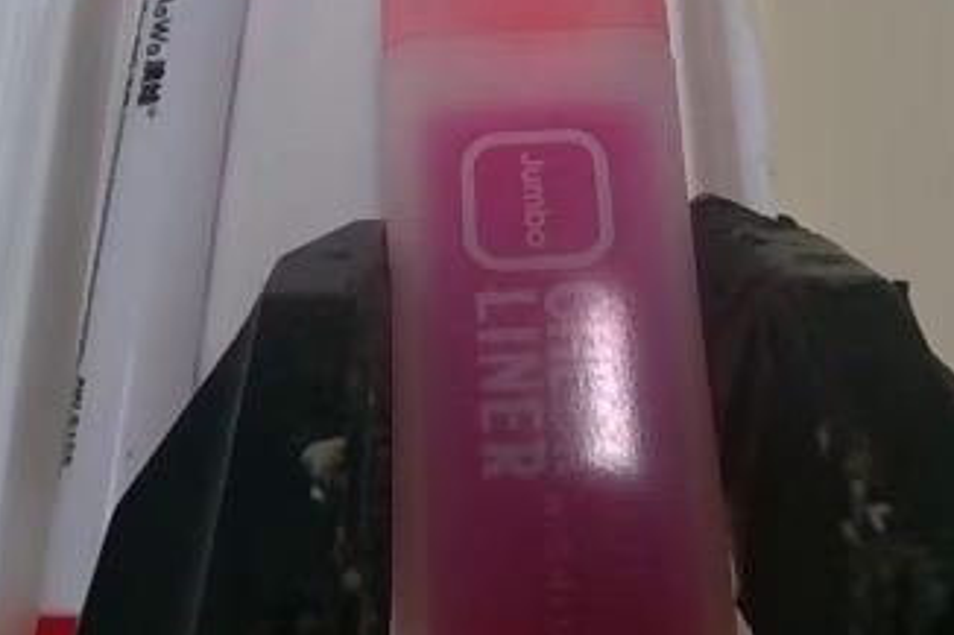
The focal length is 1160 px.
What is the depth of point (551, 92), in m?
0.098
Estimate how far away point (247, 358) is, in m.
0.081
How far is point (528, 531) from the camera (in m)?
0.082
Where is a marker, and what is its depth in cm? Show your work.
Position in the image: (141, 335)
Edges: (108, 214), (212, 231)
Span in pixels = √((212 − 108)² + (231 − 214)²) = 105 px
Actual span ≈ 1.3 cm
Distance = focal length × actual span / span in pixels = 1160 × 1.3 / 105 = 14.4 cm
